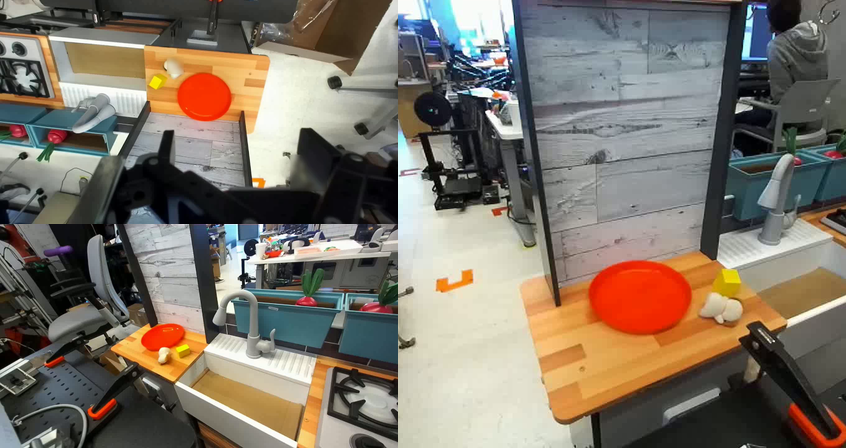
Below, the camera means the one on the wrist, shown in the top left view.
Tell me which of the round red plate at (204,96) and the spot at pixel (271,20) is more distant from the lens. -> the round red plate at (204,96)
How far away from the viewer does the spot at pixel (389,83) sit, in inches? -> about 47 in
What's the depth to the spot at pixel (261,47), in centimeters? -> about 100 cm
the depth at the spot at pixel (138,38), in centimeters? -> about 78 cm
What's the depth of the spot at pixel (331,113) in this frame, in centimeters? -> about 132 cm
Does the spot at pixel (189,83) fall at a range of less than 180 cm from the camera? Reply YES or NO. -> YES
